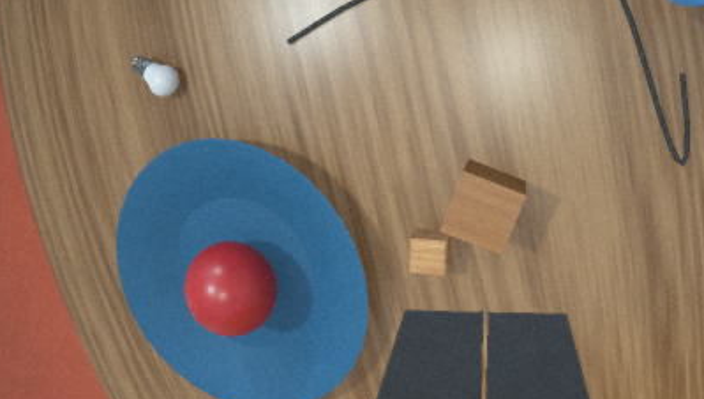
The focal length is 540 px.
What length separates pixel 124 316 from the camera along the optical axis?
397mm

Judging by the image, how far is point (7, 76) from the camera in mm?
379

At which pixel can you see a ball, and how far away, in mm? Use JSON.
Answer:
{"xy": [230, 288], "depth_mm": 289}

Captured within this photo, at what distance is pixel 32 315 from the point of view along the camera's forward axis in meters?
1.810

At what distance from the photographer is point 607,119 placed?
10.23 inches

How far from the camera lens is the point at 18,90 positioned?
0.378 meters

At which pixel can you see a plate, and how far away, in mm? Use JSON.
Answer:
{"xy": [262, 216], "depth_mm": 330}

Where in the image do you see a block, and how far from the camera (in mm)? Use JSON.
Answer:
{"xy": [484, 207], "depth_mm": 258}

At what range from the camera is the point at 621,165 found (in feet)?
0.863

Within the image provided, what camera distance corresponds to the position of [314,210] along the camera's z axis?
0.997ft

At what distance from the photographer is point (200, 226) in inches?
13.64
